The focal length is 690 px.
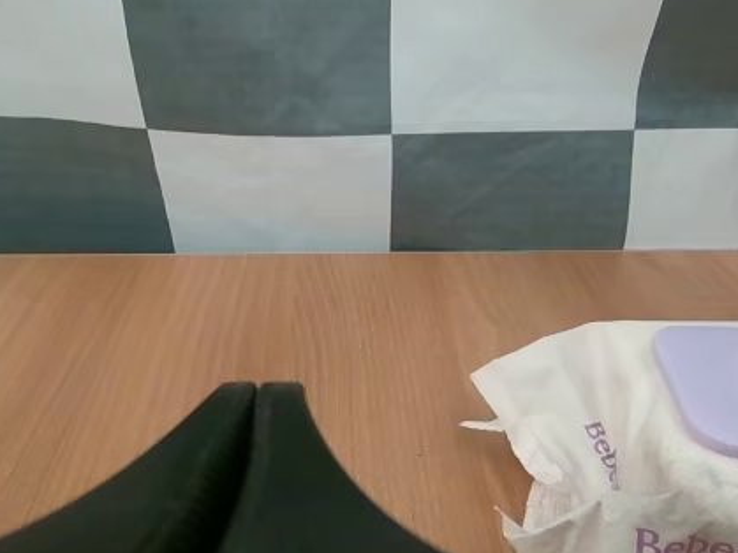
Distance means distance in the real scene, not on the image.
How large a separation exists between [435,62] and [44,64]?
0.785ft

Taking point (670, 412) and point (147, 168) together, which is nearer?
point (670, 412)

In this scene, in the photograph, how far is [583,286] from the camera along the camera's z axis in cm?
42.5

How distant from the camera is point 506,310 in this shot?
1.317 ft

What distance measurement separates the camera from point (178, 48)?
0.400 m

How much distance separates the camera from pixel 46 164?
45.2 centimetres

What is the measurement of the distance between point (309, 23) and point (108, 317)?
0.208 meters

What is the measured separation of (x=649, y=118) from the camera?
43.5cm

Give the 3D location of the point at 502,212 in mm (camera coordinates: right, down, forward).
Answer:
(87, -42, 452)

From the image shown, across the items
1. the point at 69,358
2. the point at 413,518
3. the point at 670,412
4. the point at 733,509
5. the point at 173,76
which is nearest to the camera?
the point at 733,509

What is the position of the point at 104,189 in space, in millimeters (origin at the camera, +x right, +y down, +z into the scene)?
(-179, -59, 457)

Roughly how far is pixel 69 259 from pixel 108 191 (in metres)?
0.053

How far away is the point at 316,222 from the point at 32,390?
0.657 feet

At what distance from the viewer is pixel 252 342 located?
0.374 meters

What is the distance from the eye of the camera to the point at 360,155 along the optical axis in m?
0.433

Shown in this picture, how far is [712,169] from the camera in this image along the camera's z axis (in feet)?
1.471

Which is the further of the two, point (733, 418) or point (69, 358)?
point (69, 358)

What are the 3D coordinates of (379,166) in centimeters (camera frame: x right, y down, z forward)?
(0.6, -7.0, 43.6)

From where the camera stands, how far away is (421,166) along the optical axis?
43.8cm

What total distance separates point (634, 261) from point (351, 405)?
229mm

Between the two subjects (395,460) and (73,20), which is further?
(73,20)

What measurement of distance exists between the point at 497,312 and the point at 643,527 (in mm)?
203

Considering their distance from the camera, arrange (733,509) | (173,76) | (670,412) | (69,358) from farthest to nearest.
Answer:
(173,76) > (69,358) > (670,412) > (733,509)
